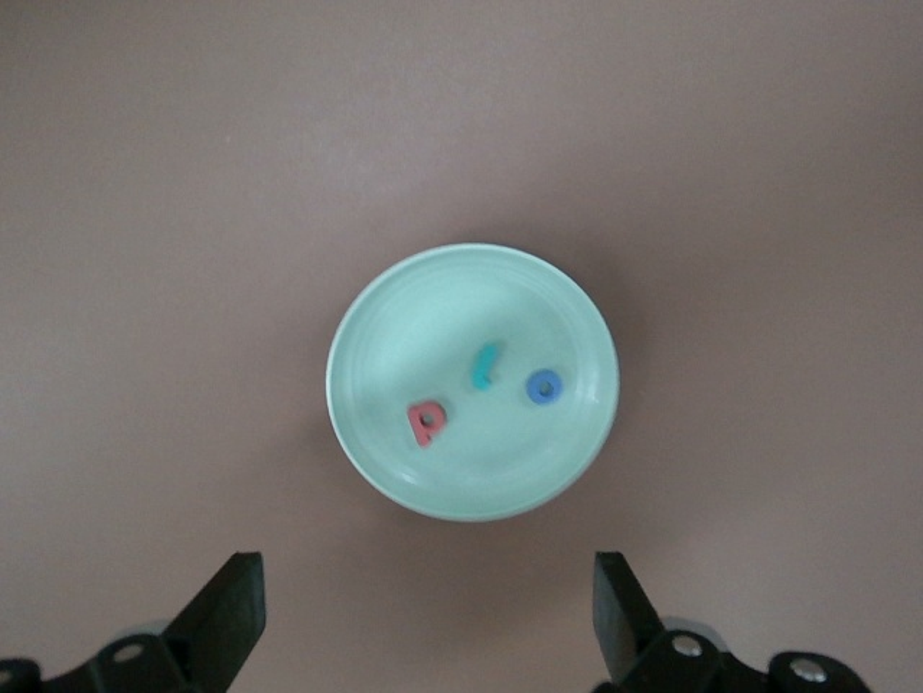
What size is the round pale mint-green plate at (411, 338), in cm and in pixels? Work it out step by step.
Real size ≈ 19.5 cm
Opposite edges: (326, 382), (617, 382)
Size in the image = 617 − 326 = 291 px
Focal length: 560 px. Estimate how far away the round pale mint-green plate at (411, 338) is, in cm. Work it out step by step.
Distance = focal length × real size / size in the image = 560 × 19.5 / 291 = 37.5 cm
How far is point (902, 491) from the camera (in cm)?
44.7
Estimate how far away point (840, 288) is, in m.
0.40
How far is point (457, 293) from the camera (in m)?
0.38
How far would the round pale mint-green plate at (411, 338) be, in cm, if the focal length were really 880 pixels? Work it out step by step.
Distance = focal length × real size / size in the image = 880 × 19.5 / 291 = 59.0 cm
